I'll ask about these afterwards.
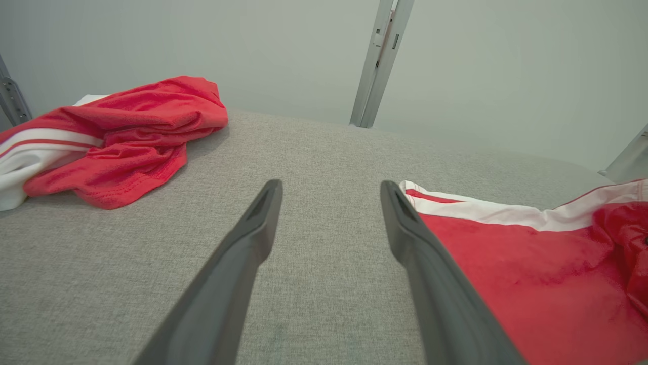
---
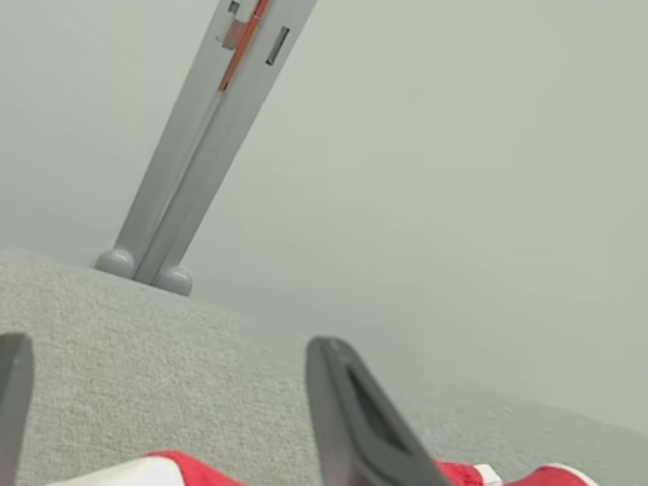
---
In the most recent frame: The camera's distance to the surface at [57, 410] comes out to 26.4 centimetres.
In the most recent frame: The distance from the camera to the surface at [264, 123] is 69.0 centimetres.
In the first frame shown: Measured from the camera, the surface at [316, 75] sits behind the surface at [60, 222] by 47.8 centimetres.
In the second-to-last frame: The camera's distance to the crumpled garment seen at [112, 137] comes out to 22.8 centimetres.
